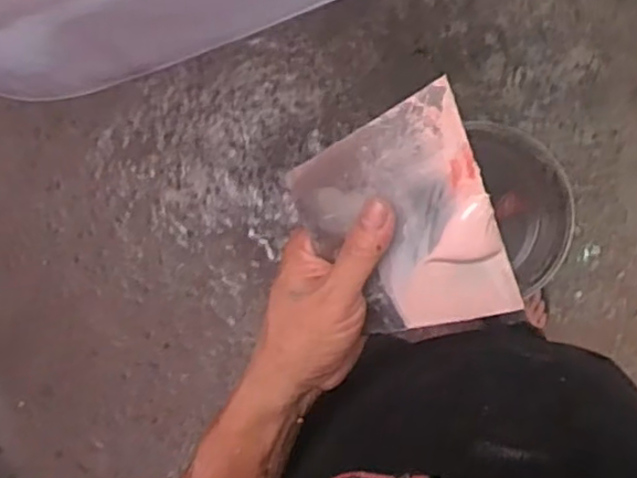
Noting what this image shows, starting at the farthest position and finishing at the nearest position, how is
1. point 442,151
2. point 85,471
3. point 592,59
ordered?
1. point 85,471
2. point 592,59
3. point 442,151

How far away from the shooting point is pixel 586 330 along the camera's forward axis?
136.9cm

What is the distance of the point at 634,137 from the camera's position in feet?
4.377

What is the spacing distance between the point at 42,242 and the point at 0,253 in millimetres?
82

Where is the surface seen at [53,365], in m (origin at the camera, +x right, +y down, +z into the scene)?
(-0.521, 0.250, 1.405)

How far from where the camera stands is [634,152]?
4.380 ft

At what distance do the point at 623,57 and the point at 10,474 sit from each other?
1450mm

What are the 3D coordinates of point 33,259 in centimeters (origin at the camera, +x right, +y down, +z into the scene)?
(-55.9, 4.1, 140.2)

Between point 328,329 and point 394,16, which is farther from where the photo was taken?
point 394,16

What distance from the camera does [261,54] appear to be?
1.393 meters

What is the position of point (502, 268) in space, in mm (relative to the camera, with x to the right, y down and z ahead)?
(105, 17, 402)

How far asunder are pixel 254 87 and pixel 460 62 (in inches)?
15.95

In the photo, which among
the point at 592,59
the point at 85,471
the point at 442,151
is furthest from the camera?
the point at 85,471

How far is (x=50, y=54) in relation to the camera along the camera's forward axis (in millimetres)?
293

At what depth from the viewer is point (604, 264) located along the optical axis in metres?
1.361

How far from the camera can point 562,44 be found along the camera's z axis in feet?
4.388

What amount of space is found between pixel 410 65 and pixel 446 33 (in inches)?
3.60

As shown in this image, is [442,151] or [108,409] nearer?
[442,151]

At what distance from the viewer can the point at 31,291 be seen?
4.634 ft

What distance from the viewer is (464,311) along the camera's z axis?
410mm

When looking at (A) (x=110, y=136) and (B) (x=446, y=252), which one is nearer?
(B) (x=446, y=252)

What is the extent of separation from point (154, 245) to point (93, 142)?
229 mm

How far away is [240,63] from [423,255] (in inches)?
42.38
